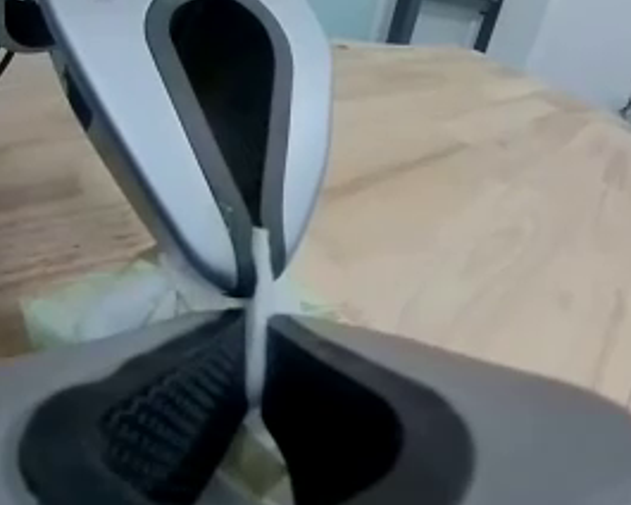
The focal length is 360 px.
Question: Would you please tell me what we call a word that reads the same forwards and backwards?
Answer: A palindrome

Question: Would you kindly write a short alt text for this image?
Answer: Grey and black grippers pinching a thin white strip over a wooden tabletop.

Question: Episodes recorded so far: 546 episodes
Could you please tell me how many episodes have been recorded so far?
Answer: So far, 546 episodes have been recorded.

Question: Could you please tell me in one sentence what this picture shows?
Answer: It shows grey and black gripper parts meeting around a thin white piece of material above a light wooden table.

Question: Say the depth of the wooden table at pixel (505, 206). Reply in plain English.
Answer: From the lens, the wooden table at pixel (505, 206) is about 35.9 centimeters away.

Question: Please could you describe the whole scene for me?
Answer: Grey gripper fingers with black inner areas come in from the bottom of the view, and another silver and black gripper reaches down from the top. A thin white piece of material is between them, with something pale green and whitish lying on the wooden table behind. Pale walls can be seen in the background.

Question: Depth estimate for the point at pixel (255, 306), please. Reply in plain English.
Answer: The point at pixel (255, 306) lies at roughly 10.8 centimeters from the camera.

